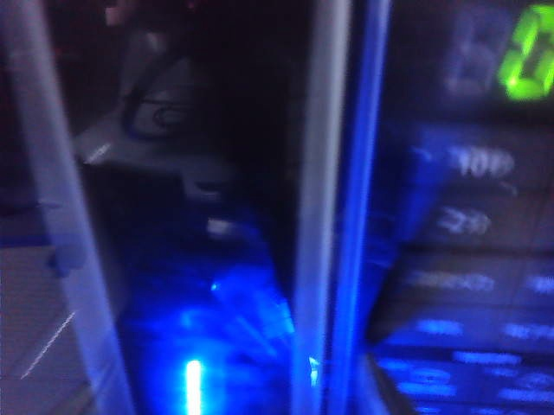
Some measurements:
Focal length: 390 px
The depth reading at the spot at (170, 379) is 0.095 meters.
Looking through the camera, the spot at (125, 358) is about 0.091 meters away.
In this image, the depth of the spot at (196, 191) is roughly 0.077 meters.
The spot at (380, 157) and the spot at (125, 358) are 0.072 meters apart.
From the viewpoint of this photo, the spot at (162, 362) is 0.093 meters away.
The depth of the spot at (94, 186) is 0.078 meters.
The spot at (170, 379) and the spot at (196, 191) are 0.049 meters apart.
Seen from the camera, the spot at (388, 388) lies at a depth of 0.083 meters.
